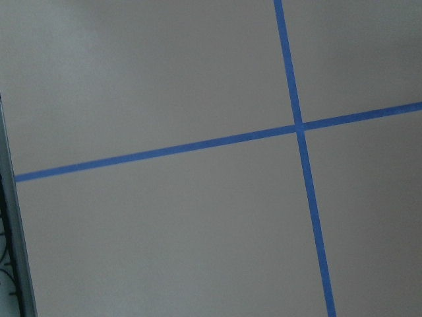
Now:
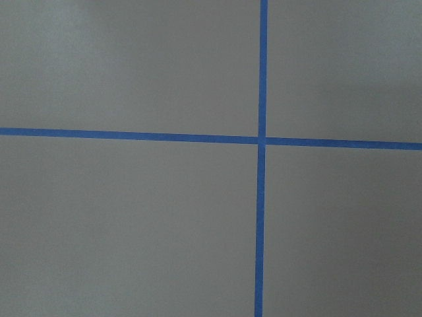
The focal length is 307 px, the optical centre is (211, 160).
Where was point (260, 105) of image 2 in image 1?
[290, 91]
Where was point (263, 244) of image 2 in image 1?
[321, 232]
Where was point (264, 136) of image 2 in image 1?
[300, 122]
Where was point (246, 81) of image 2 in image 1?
[271, 69]
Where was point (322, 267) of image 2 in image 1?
[388, 244]
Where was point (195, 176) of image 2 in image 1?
[238, 178]
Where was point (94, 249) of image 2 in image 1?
[157, 267]
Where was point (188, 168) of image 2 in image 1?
[230, 171]
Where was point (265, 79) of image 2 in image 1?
[290, 62]
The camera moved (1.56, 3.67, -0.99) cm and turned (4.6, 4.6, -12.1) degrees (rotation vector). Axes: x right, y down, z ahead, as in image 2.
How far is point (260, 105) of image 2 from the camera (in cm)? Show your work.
In image 1: (290, 91)
Lens distortion: small
Without the rotation = (290, 91) rotated by (-4.6, -4.6, 12.1) degrees = (273, 132)
Shift in y = 132 - 105 = 27 px
Pixels from centre = 132 - 160 = -28 px
Depth = (focal length * move down - pixels from centre * move ahead) / shift = (307 * 3.67 - (-28) * (-0.99)) / 27 = (1126.69 - 27.72) / 27 = 1098.97 / 27 = 40.7 cm
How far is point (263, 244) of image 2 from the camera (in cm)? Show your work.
In image 1: (321, 232)
Lens distortion: small
Without the rotation = (321, 232) rotated by (-4.6, -4.6, 12.1) degrees = (276, 276)
Shift in y = 276 - 244 = 32 px
Pixels from centre = 276 - 160 = 116 px
Depth = (focal length * move down - pixels from centre * move ahead) / shift = (307 * 3.67 - 116 * (-0.99)) / 32 = (1126.69 - (-114.84)) / 32 = 1241.53 / 32 = 38.8 cm
